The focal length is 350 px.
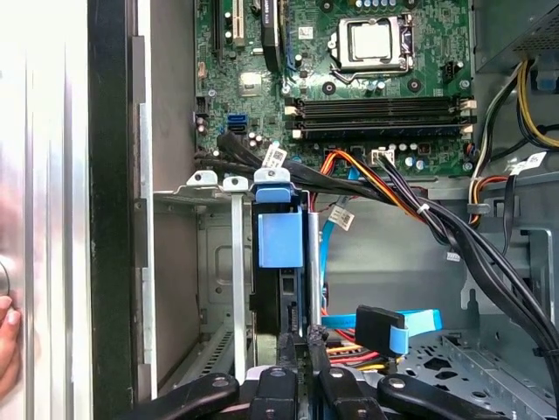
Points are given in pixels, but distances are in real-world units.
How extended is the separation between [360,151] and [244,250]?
146 millimetres

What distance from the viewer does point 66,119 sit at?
0.338 metres

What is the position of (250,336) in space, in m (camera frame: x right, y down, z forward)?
(-0.015, 0.061, 0.171)

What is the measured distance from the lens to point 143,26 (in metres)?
0.160

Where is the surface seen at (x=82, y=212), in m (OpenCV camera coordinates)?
(-0.193, -0.002, 0.337)

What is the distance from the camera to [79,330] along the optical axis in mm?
336

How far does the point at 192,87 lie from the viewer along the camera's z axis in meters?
0.304

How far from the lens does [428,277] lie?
317 millimetres

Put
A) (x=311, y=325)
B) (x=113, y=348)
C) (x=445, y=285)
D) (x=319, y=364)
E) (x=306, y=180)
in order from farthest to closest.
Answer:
1. (x=445, y=285)
2. (x=306, y=180)
3. (x=311, y=325)
4. (x=113, y=348)
5. (x=319, y=364)

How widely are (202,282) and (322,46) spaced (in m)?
0.239

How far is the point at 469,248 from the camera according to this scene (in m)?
0.217

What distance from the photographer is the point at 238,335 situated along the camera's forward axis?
0.561 feet

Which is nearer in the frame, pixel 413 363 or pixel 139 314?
pixel 139 314

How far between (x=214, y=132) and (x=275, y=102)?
6.1cm

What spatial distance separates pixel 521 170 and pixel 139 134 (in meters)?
0.241

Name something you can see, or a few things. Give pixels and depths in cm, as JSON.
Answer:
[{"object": "disk", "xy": [279, 302], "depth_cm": 17.1}, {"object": "metal drive cage", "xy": [219, 263], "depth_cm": 32.1}]

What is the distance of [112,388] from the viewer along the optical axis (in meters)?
0.152

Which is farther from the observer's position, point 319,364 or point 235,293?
point 235,293
